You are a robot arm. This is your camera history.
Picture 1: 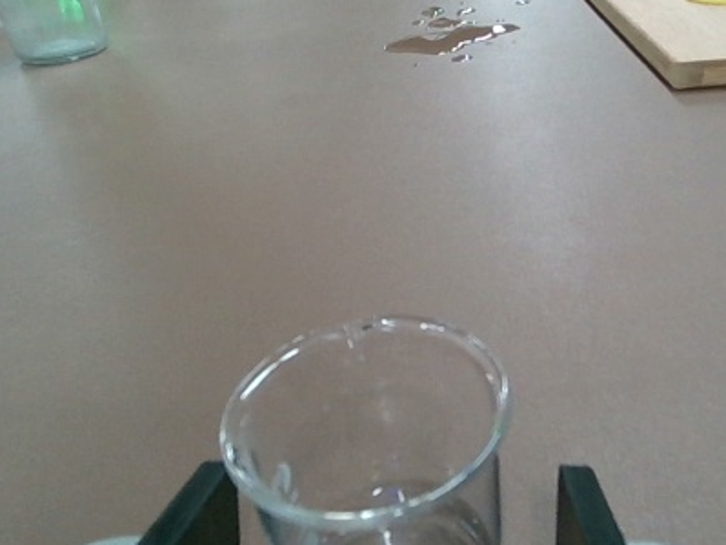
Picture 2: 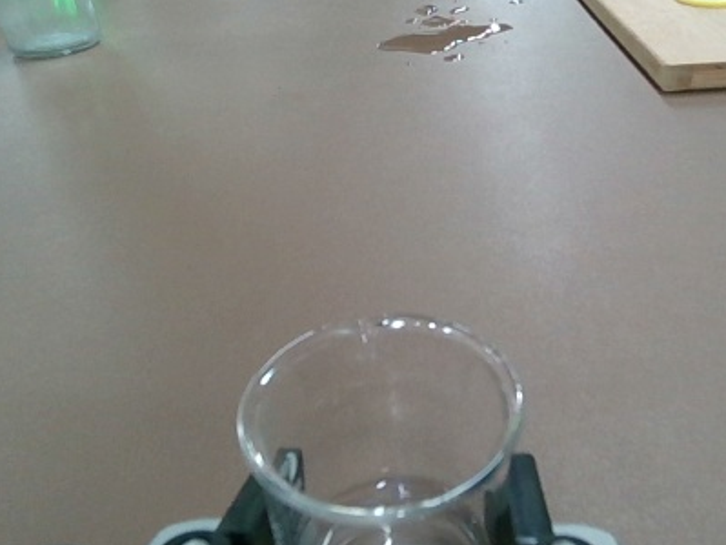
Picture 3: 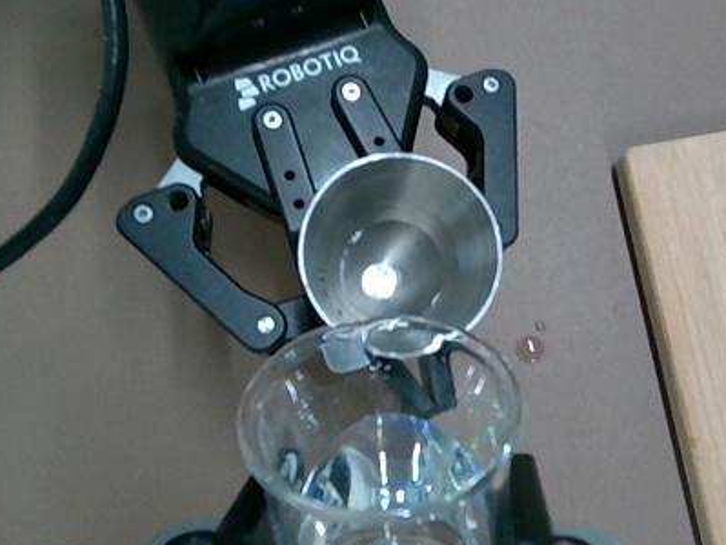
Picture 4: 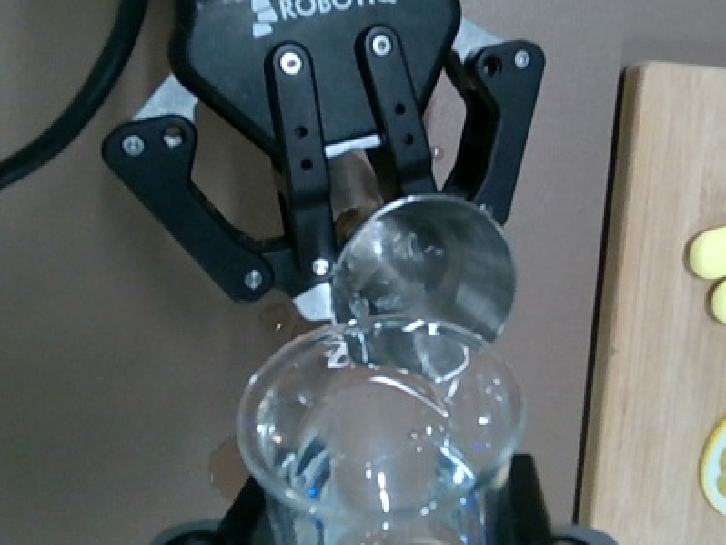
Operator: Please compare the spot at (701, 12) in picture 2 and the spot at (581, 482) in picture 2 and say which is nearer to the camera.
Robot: The spot at (581, 482) in picture 2.
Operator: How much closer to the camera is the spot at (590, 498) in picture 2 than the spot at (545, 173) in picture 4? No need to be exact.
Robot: 13cm.
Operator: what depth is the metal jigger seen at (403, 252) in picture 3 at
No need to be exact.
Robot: ~18cm.
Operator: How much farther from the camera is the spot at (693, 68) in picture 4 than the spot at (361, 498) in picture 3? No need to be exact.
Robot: 14cm.
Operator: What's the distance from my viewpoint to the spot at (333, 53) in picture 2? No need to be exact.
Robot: ~51cm.
